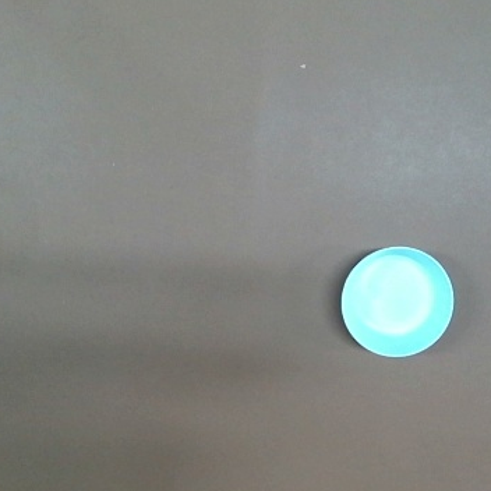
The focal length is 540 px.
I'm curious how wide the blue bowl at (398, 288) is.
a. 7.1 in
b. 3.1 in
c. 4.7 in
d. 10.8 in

c

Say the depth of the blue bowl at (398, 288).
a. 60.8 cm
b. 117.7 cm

a

